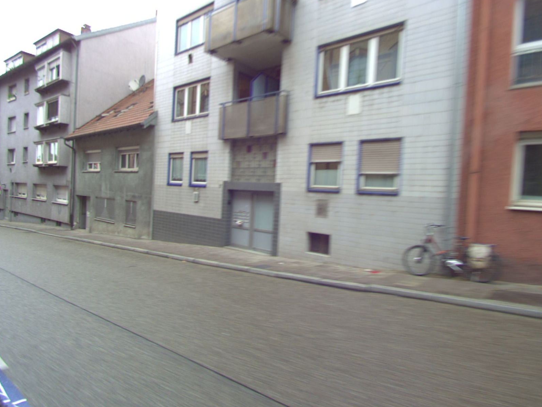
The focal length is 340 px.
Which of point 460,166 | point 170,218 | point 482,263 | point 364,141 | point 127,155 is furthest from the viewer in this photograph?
point 127,155

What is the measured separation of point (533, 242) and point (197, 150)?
10.6 metres

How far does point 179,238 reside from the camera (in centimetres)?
1394

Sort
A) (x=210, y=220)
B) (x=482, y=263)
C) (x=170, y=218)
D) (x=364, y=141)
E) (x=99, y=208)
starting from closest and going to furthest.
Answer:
1. (x=482, y=263)
2. (x=364, y=141)
3. (x=210, y=220)
4. (x=170, y=218)
5. (x=99, y=208)

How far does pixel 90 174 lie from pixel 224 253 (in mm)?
12621

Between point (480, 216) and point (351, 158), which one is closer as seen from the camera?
point (480, 216)

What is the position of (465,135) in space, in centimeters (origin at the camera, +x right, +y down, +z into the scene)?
(410, -139, 732)

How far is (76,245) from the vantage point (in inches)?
573

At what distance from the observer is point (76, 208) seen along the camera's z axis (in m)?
21.2

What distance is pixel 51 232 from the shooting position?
21.1 m

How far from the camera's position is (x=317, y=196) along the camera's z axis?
9.66 m

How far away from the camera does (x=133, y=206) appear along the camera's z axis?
54.0 ft

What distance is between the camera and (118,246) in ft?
45.4

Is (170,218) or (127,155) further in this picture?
(127,155)

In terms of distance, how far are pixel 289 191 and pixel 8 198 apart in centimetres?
3078

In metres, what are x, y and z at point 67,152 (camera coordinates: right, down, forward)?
(-13.36, -3.22, 22.00)

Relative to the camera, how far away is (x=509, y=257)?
6849 mm

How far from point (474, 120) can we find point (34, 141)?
29922mm

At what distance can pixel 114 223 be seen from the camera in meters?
17.5

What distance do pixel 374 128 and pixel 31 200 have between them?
27956 mm

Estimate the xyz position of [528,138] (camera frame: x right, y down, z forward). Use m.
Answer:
(5.04, -1.24, 6.82)

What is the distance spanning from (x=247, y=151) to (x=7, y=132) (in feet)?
96.6

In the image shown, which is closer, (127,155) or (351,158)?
(351,158)
